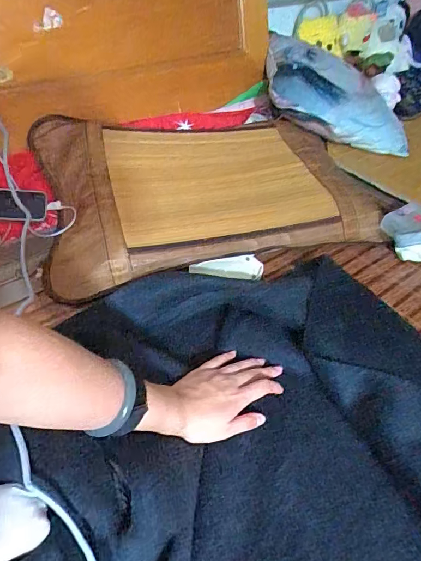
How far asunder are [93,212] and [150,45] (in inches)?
16.46

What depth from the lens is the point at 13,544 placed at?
429 mm

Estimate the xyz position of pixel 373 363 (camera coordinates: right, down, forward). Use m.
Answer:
(0.213, 0.109, 0.561)

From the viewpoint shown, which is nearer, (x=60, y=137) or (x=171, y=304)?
(x=171, y=304)

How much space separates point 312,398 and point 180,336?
0.200 meters

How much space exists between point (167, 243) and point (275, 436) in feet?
1.203

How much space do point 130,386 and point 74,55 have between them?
706 millimetres

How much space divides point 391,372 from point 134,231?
45.6 centimetres

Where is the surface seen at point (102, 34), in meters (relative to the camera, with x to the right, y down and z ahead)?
(-0.211, -0.482, 0.838)

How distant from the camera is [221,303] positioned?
651mm

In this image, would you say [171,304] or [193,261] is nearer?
[171,304]

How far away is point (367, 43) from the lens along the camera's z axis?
1.228m

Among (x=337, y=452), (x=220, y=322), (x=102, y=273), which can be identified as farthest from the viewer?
(x=102, y=273)

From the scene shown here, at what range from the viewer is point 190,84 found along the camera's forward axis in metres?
1.002

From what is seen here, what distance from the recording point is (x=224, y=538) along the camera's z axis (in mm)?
437

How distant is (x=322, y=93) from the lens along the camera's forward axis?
3.021 feet

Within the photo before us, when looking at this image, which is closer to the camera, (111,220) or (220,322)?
(220,322)

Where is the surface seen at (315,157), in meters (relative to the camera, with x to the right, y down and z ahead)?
(0.219, -0.257, 0.896)

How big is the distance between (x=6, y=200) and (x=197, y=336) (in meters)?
0.458

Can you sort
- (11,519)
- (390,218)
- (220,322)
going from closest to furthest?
(11,519) → (220,322) → (390,218)

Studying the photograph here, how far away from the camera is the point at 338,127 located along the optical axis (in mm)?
950

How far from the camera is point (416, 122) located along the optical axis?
1089 mm

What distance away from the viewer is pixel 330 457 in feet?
1.653
